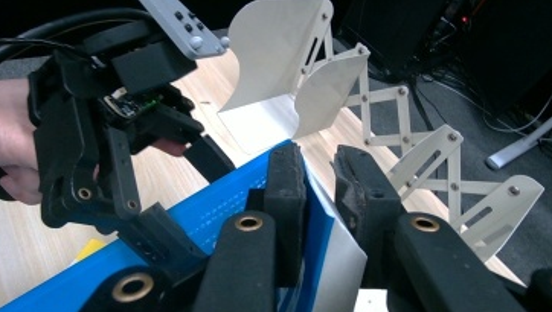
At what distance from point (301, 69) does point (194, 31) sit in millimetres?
358

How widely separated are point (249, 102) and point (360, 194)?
17.56 inches

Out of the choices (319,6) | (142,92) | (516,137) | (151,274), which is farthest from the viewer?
(516,137)

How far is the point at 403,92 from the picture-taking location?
37.9 cm

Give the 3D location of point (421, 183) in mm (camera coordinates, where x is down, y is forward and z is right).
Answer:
(34, 402, 180)

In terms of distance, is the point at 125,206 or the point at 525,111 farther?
the point at 525,111

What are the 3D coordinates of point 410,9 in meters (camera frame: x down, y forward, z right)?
(-0.690, 1.516, 0.636)

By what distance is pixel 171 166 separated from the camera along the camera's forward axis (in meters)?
0.415

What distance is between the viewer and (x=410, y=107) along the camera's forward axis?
1.698m

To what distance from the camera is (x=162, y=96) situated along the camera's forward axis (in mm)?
223

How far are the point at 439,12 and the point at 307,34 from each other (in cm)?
132.2

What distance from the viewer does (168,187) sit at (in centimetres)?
39.6

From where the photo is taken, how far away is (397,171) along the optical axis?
367mm

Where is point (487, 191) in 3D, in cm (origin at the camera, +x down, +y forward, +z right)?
(3.6, 33.4, 21.8)

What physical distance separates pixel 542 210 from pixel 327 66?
160.4 cm

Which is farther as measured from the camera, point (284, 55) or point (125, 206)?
point (284, 55)

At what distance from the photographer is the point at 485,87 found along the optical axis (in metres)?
1.720

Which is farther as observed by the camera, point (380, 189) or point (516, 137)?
point (516, 137)

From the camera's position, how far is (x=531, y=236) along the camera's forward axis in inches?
52.47

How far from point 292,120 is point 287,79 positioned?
0.218ft

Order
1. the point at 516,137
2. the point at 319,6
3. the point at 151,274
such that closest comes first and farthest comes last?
the point at 151,274 < the point at 319,6 < the point at 516,137

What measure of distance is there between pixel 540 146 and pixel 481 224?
6.128ft

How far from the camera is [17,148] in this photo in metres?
0.171
